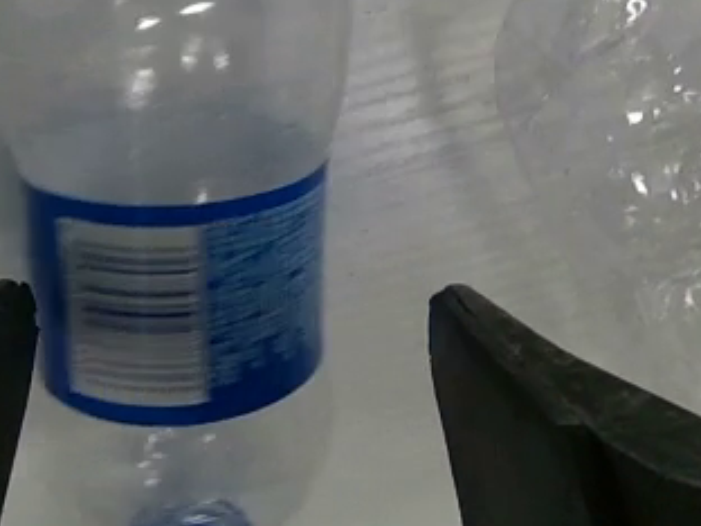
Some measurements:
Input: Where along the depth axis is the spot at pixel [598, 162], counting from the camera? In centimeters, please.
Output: Looks like 20.0 cm.
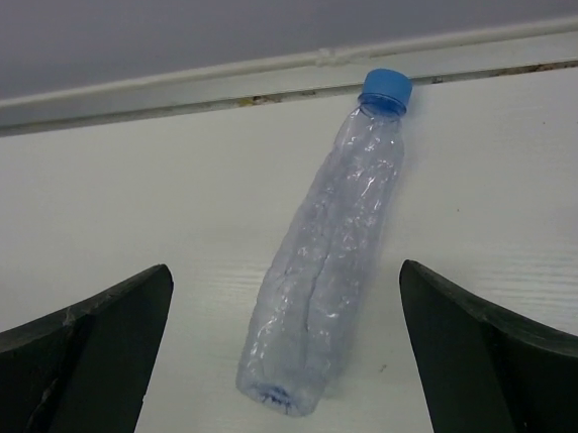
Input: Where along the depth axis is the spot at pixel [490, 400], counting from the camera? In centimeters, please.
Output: Looks like 7.8 cm.
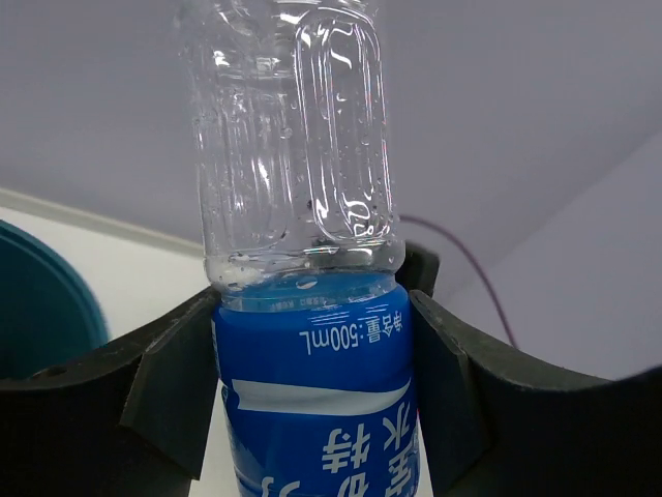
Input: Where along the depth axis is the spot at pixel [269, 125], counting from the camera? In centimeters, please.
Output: Looks like 13.4 cm.
